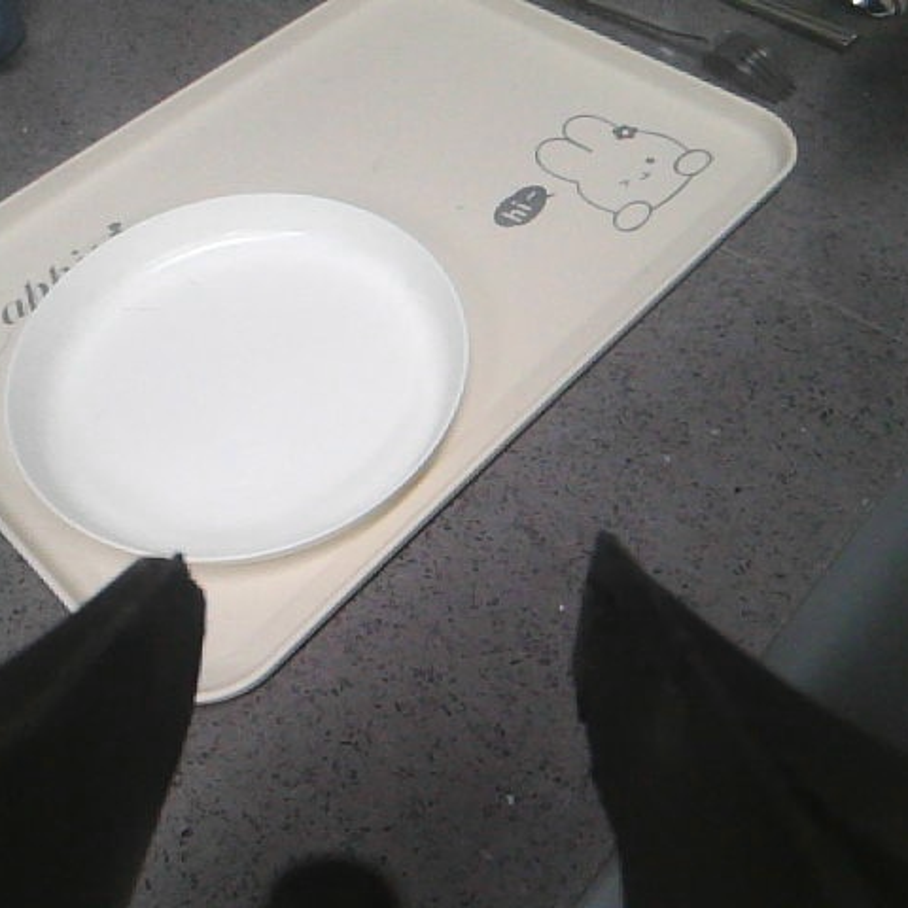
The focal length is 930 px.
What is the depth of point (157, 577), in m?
0.106
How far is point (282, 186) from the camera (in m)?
0.455
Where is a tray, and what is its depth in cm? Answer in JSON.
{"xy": [562, 169], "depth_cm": 44.6}
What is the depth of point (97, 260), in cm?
40.7
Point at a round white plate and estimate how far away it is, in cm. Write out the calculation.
Pixel: (243, 373)
Edge pixels: (8, 378), (464, 378)
Apparent size = 464 - 8 = 456 px
Physical size ≈ 18.1 cm
Distance from the camera = focal length × physical size / apparent size = 930 × 18.1 / 456 = 36.9 cm
